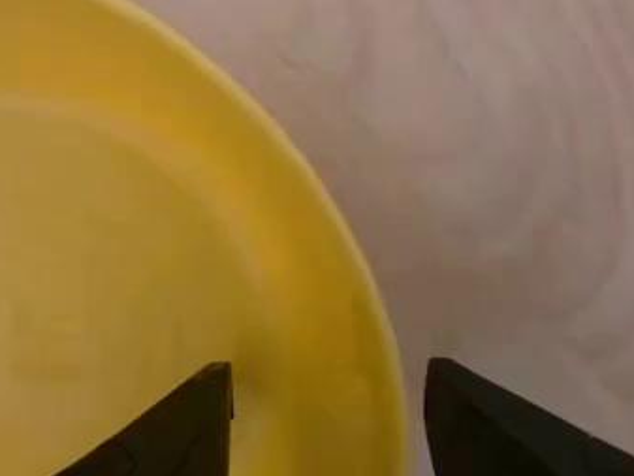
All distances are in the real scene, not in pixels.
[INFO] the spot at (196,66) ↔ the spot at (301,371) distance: 6 centimetres.
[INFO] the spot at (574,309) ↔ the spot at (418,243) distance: 3 centimetres.
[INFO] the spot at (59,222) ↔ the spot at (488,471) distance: 8 centimetres.
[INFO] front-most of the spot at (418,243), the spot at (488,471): The spot at (488,471).
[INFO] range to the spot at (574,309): 12 centimetres.
